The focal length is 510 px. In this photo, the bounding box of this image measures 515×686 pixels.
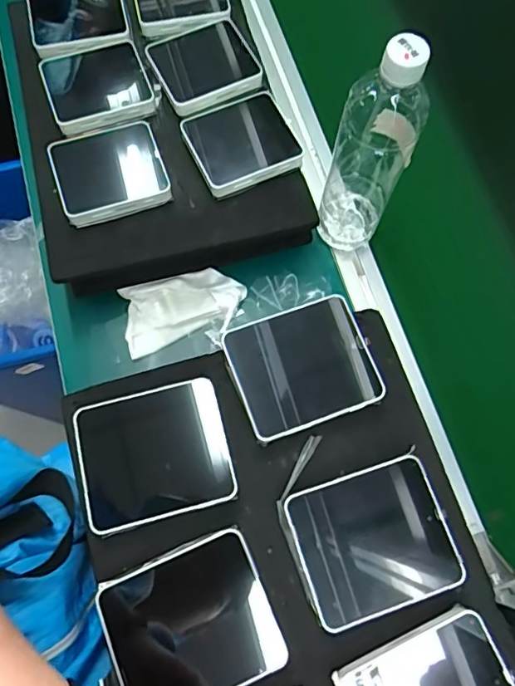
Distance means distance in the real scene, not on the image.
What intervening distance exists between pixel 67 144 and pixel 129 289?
0.484ft

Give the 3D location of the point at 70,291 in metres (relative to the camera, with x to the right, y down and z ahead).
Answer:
(-0.183, -0.050, 0.502)

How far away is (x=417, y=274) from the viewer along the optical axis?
580mm

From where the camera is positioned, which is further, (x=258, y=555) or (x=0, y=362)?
(x=0, y=362)

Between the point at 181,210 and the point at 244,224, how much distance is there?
62mm

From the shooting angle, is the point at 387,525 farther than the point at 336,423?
No

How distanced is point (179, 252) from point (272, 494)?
236mm

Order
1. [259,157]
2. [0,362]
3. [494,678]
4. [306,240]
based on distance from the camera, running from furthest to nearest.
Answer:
[0,362] → [306,240] → [259,157] → [494,678]

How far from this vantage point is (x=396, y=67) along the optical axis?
34.6 cm

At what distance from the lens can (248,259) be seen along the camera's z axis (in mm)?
548

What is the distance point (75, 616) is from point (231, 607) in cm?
43.3

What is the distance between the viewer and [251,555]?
34.0 cm

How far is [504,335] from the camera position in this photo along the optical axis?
60.0cm

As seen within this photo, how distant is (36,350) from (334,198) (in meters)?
0.43

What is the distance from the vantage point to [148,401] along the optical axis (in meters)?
0.43

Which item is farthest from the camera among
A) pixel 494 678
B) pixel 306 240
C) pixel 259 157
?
pixel 306 240

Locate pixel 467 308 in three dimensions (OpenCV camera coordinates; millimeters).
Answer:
(241, -40, 590)

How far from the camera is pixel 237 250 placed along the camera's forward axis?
495 mm

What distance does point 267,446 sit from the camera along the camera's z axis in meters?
0.36

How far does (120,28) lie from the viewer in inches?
21.14

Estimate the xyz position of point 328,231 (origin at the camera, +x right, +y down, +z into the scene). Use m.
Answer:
(0.077, -0.120, 0.555)

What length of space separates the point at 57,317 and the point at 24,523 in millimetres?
208

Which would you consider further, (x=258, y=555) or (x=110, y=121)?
(x=110, y=121)
